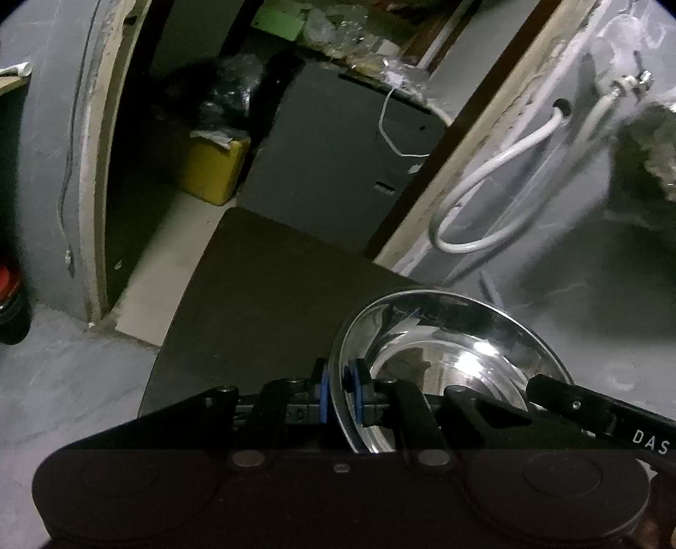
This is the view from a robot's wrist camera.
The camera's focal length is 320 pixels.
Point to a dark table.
<262, 296>
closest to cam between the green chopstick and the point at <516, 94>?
Not visible
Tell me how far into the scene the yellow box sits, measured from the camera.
~1.292 m
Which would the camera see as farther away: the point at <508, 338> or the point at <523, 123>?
The point at <523, 123>
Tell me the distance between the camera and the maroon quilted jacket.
No maroon quilted jacket visible
